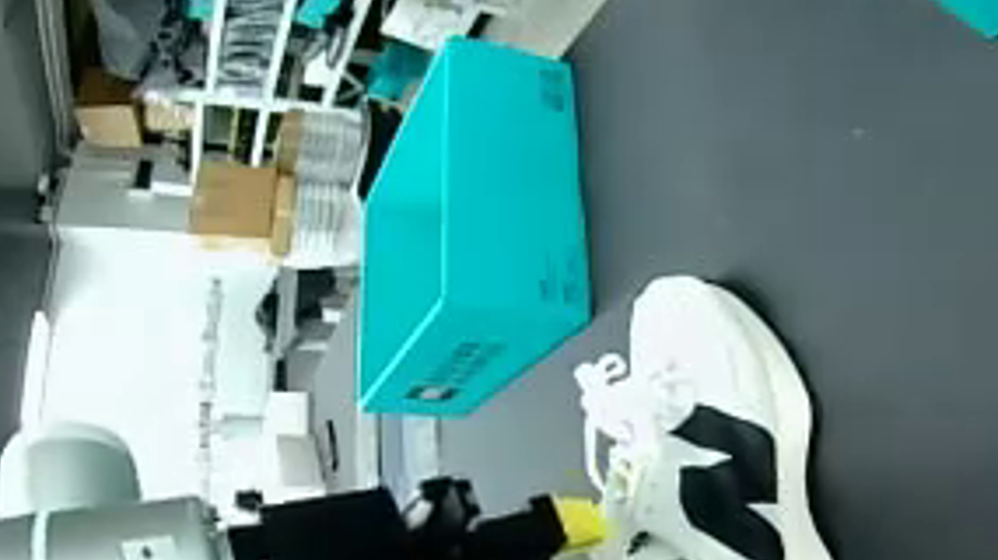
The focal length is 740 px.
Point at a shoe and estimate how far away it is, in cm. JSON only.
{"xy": [733, 544], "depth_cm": 36.8}
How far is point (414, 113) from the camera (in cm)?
78.3
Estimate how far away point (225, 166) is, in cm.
260.5
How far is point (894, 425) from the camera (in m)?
0.366
